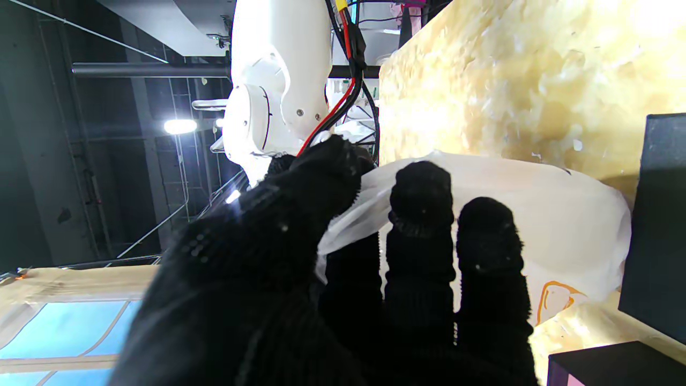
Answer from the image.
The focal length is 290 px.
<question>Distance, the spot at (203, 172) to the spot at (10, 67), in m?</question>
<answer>About 2.445 m.</answer>
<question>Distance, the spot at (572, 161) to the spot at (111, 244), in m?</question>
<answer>About 4.613 m.</answer>
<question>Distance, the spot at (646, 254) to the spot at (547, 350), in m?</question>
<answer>About 0.164 m.</answer>
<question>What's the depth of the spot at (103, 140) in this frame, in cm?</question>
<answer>Roughly 350.4 cm.</answer>
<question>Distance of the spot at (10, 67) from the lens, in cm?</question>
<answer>252.7 cm or so.</answer>
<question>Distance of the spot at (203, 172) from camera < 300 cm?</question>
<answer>nope</answer>
